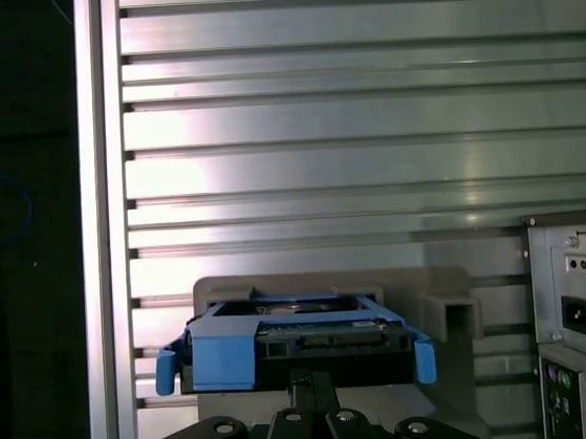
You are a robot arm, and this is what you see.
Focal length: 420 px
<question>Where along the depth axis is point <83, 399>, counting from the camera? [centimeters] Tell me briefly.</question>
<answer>Roughly 108.3 cm.</answer>
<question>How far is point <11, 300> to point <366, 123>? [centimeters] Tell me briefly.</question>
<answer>Roughly 116.2 cm in a straight line.</answer>
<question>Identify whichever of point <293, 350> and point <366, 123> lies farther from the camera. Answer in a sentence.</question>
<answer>Point <366, 123> is more distant.</answer>
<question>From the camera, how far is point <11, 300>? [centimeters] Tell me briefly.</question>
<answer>About 110.2 cm from the camera.</answer>
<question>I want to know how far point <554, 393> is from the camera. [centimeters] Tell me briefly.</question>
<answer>30.6 cm from the camera.</answer>
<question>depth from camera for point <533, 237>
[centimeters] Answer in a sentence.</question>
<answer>The camera is 32.9 cm from point <533, 237>.</answer>
